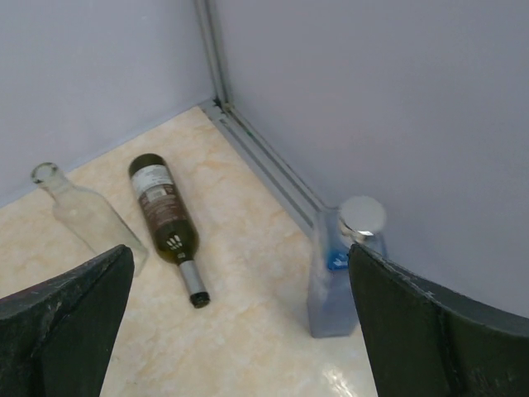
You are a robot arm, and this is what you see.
What's the straight-line gap from fingertip to the bottle near x=170, y=225?
[a] 91 mm [b] 199 mm [c] 432 mm [d] 938 mm
[c] 432 mm
